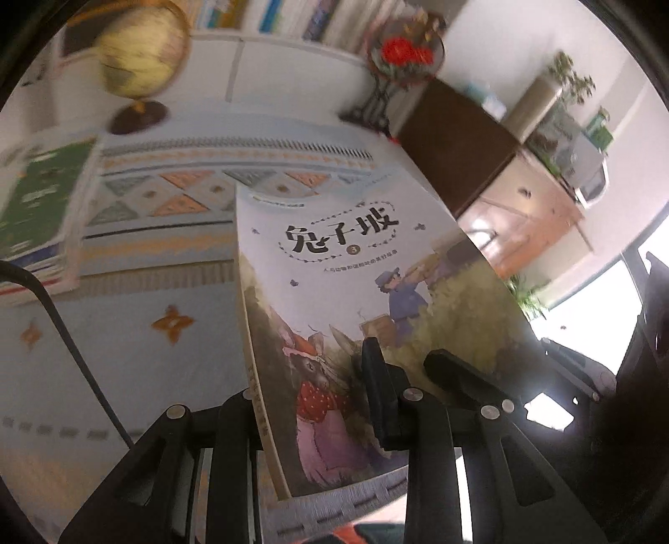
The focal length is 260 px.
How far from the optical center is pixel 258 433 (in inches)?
2.73

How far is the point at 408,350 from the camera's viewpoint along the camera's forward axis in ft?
0.427

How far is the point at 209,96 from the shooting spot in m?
0.449

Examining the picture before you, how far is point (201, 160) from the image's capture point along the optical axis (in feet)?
1.116

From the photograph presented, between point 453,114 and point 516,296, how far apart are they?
1.349 meters

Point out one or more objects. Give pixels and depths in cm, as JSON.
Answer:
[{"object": "patterned rug", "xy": [126, 335], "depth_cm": 18.5}]

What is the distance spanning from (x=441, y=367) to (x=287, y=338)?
76mm

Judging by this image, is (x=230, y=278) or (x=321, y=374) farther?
(x=230, y=278)

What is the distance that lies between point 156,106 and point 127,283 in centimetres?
41.9

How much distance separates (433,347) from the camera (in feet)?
0.422

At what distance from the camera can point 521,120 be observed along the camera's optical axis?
37.9cm

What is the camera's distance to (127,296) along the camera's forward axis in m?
0.203

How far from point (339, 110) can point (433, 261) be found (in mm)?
638

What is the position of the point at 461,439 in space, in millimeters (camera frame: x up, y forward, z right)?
(-51, 63, 42)

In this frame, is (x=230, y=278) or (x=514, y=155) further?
(x=514, y=155)

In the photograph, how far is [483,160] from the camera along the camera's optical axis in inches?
18.42

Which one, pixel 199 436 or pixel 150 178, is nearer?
pixel 199 436

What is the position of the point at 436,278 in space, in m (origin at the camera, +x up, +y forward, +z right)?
(0.000, 0.153, 0.066)
